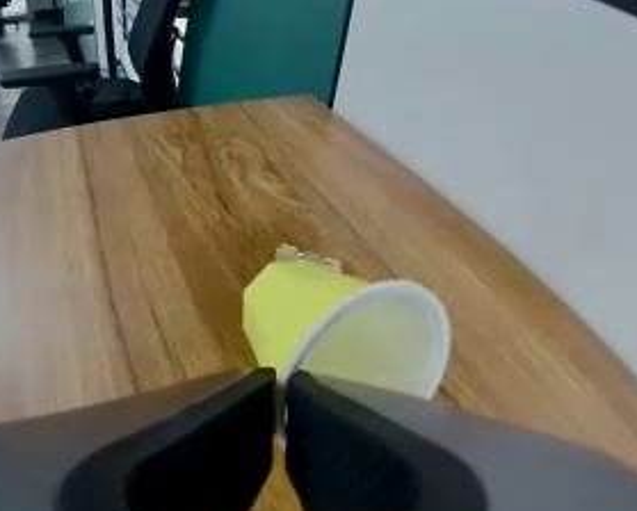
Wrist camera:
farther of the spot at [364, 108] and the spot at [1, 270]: spot at [364, 108]
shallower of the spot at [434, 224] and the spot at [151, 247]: spot at [151, 247]
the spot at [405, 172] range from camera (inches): 13.4
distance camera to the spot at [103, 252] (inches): 7.9
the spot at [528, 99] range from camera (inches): 8.9
